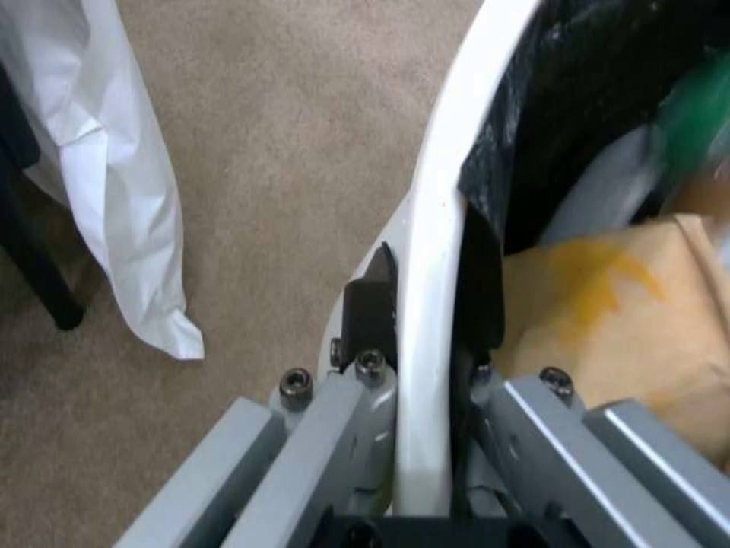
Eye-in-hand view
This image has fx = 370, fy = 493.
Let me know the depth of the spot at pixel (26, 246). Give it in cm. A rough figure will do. 32cm
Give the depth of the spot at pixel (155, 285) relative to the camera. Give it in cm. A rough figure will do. 39cm
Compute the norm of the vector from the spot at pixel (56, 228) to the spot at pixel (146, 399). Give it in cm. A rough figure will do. 20cm
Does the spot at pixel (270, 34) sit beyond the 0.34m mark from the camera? Yes
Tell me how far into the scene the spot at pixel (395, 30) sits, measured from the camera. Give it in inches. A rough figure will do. 33in
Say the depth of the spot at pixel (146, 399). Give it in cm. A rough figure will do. 41cm
